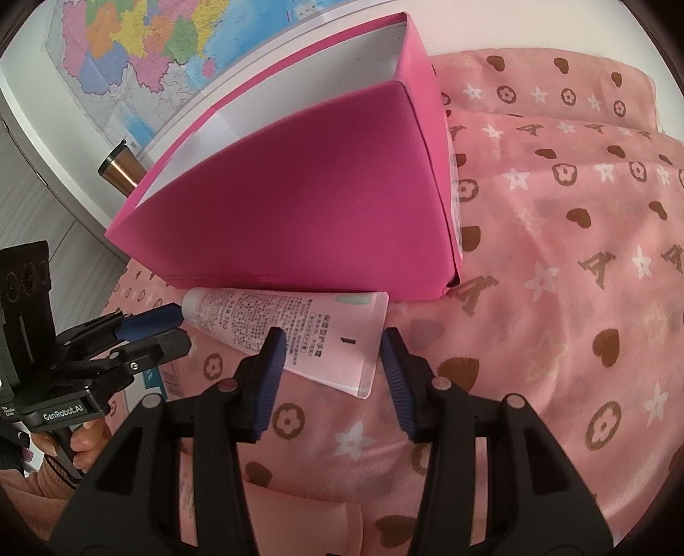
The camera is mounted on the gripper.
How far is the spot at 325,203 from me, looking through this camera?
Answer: about 8.4 cm
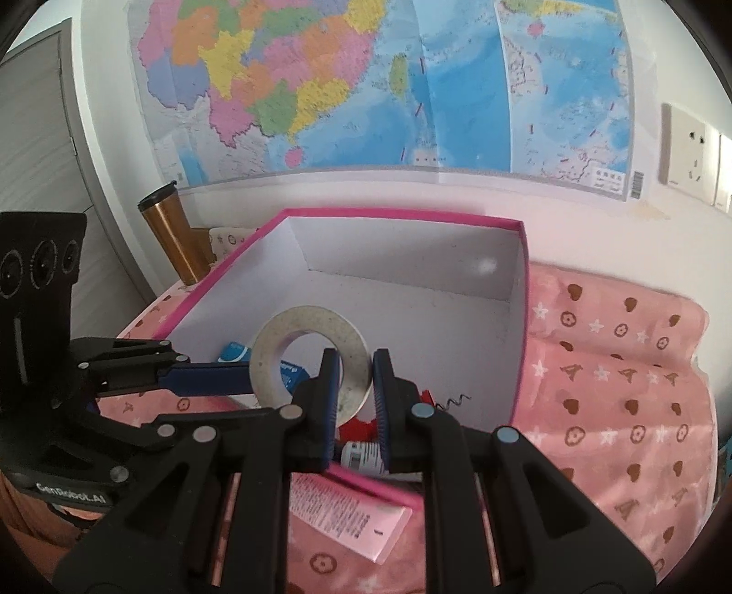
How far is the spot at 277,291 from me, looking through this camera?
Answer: about 37.3 cm
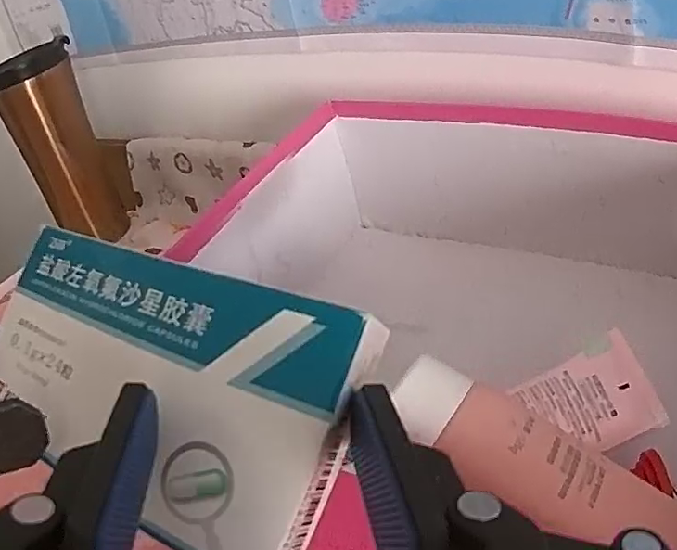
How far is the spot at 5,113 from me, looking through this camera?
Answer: about 41.4 cm
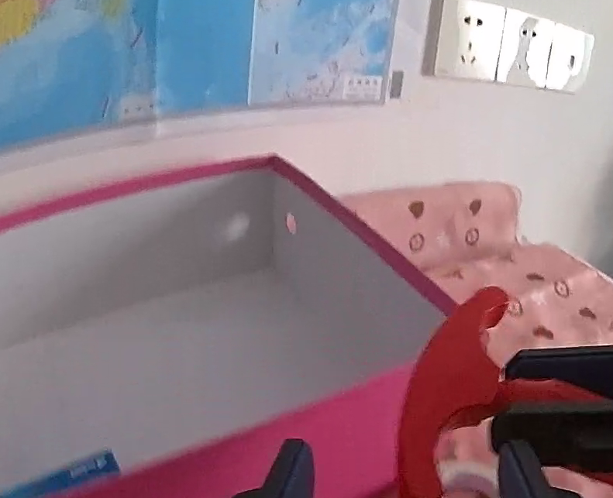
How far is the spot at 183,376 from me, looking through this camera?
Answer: about 31.3 cm
